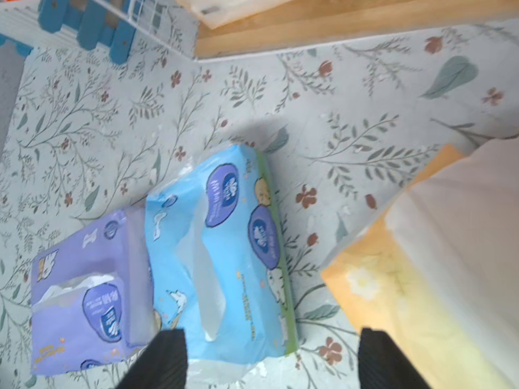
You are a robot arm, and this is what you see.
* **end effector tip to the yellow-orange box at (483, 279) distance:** 10.1 centimetres
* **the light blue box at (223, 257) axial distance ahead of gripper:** 12.1 centimetres
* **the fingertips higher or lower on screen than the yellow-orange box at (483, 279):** lower
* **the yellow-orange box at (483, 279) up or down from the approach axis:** down
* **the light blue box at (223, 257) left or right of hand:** left
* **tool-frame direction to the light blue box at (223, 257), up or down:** down
